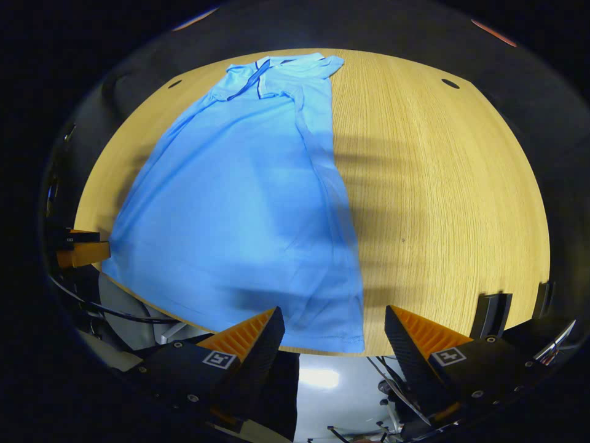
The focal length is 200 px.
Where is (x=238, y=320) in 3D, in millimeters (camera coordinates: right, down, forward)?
(-59, 107, 165)

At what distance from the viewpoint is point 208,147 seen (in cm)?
22.9

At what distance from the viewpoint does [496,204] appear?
166mm

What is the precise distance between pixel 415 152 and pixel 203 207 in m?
0.266

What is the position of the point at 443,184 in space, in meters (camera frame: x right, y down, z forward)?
(0.176, -0.053, 0.185)

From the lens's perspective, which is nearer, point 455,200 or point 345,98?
point 455,200

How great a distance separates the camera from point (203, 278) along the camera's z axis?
0.180 meters

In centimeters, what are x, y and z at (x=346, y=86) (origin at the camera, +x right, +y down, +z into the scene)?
(7.7, -27.5, 26.5)

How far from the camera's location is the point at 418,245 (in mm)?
167

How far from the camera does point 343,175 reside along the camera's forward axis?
0.658 feet

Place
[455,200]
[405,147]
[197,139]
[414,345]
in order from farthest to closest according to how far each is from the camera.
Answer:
[197,139], [405,147], [455,200], [414,345]

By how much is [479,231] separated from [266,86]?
42.0 centimetres

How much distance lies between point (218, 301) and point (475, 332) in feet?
0.954

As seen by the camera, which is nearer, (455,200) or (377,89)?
(455,200)

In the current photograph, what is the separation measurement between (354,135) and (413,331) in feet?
0.791

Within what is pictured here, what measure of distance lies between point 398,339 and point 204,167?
0.894 feet

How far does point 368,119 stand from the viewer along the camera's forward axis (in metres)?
0.228

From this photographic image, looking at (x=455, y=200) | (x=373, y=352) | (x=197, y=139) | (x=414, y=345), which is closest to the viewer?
(x=414, y=345)

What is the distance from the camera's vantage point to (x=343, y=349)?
14.7cm

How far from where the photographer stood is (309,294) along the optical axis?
0.165m

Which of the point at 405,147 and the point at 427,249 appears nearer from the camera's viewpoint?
the point at 427,249

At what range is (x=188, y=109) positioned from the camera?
269mm
